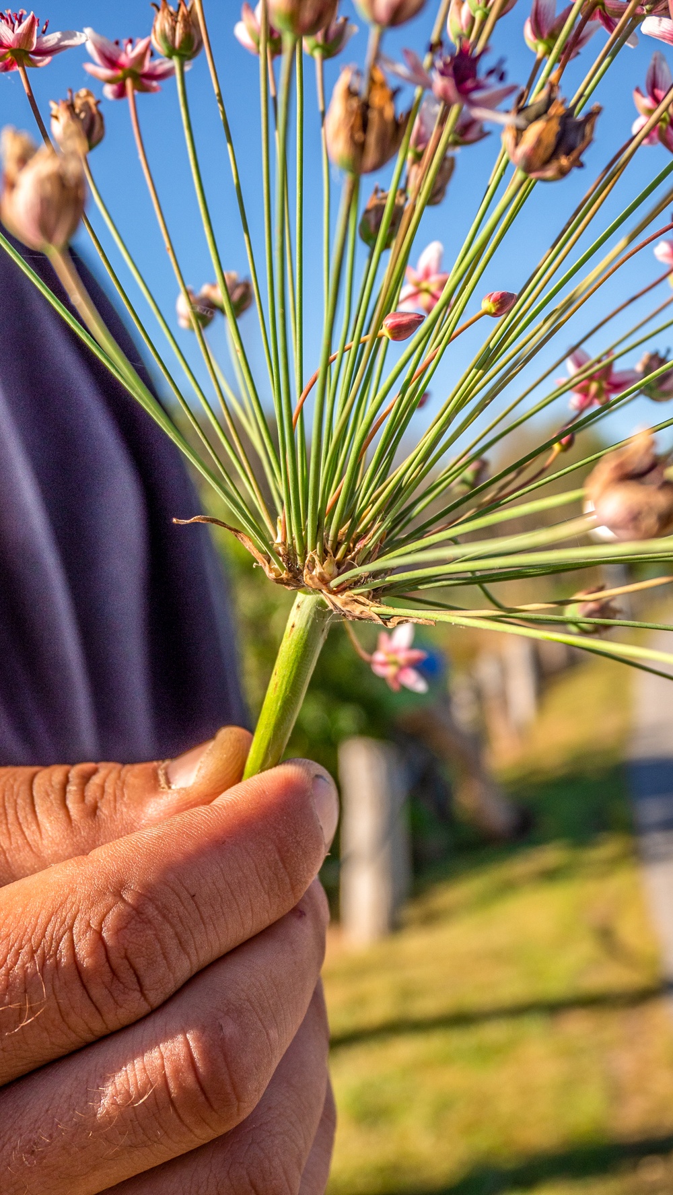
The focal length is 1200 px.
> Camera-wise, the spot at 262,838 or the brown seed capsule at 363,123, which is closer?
brown seed capsule at 363,123
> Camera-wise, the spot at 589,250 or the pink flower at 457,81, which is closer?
pink flower at 457,81
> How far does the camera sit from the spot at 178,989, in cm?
22.3
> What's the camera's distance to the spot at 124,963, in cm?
21.6
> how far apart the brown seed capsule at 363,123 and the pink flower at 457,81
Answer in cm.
1.4
